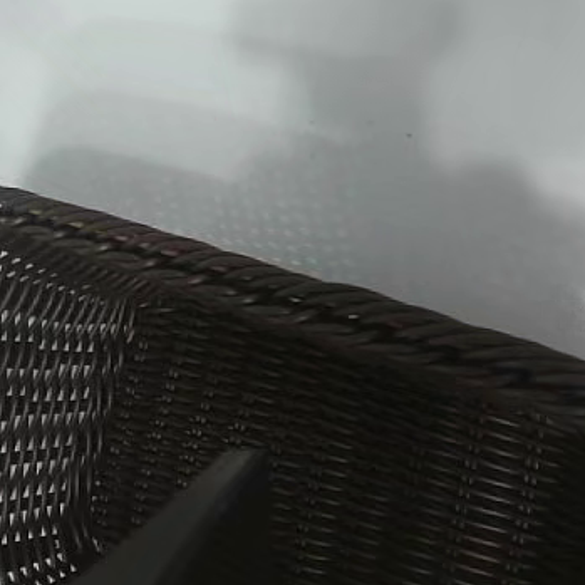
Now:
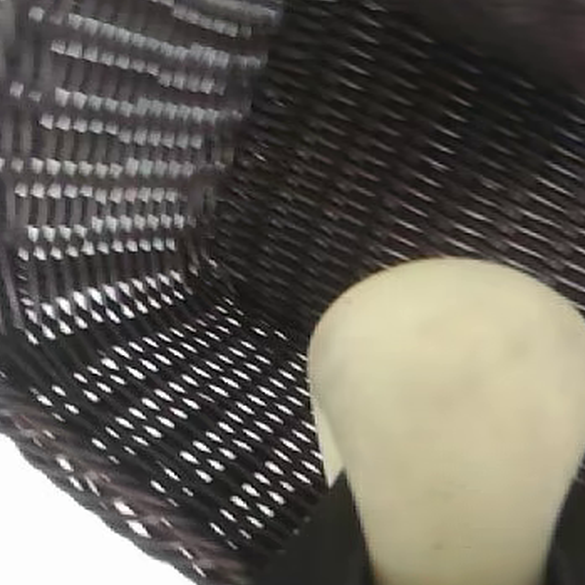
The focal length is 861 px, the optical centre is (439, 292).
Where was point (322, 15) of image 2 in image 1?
[163, 323]
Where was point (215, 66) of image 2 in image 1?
[77, 377]
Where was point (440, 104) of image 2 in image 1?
[255, 381]
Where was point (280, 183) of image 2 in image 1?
[141, 462]
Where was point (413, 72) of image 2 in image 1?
[232, 359]
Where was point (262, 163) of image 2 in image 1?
[126, 447]
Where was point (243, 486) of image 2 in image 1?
out of view
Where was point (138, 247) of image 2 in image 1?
[22, 537]
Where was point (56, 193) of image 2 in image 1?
out of view
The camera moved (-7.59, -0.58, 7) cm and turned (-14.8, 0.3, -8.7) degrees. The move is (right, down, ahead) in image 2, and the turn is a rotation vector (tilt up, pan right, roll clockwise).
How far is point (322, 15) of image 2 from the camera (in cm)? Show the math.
Match in image 1: (163, 323)
Lens distortion: small
With the camera's turn undone = (163, 323) rotated by (14.8, -0.3, 8.7) degrees = (165, 53)
Disparity in x = 165 - 322 = -157 px
Pixels from centre = 165 - 439 = -274 px
Depth = (focal length * move right - pixels from centre * move ahead) / disparity = (861 * (-7.59) - (-274) * 7) / (-157) = (-6534.99 - (-1918)) / (-157) = -4616.99 / (-157) = 29.4 cm
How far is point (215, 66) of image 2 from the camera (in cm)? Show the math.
Match in image 1: (77, 377)
Lens distortion: small
With the camera's turn undone = (77, 377) rotated by (14.8, -0.3, 8.7) degrees = (74, 96)
Disparity in x = 74 - 215 = -141 px
Pixels from centre = 74 - 439 = -365 px
Depth = (focal length * move right - pixels from centre * move ahead) / disparity = (861 * (-7.59) - (-365) * 7) / (-141) = (-6534.99 - (-2555)) / (-141) = -3979.99 / (-141) = 28.2 cm
